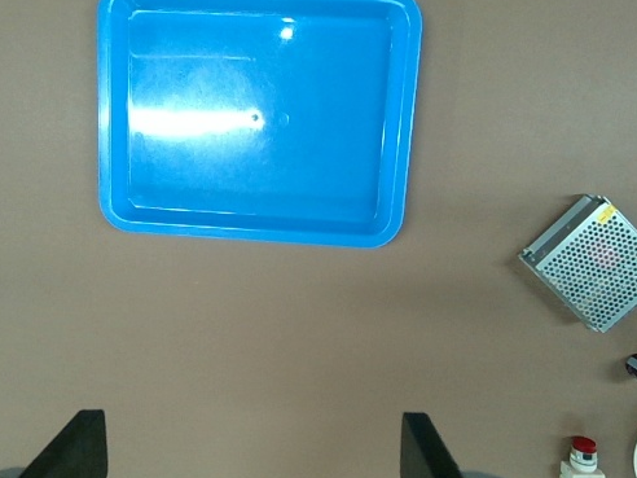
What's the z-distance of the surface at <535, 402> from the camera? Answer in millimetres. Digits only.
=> 612
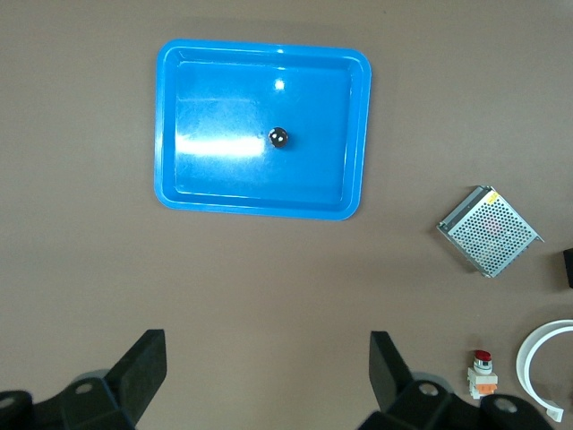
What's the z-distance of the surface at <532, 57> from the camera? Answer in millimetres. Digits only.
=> 543
